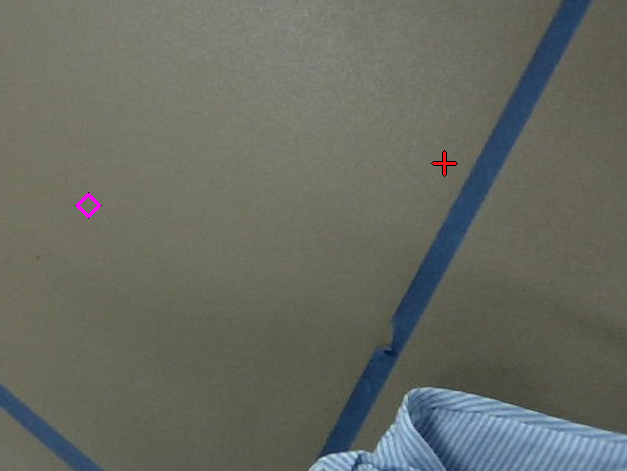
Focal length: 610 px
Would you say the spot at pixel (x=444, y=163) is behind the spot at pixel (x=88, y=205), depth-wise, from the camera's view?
No

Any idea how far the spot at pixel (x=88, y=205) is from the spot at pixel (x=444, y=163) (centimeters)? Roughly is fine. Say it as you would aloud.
Eighteen centimetres

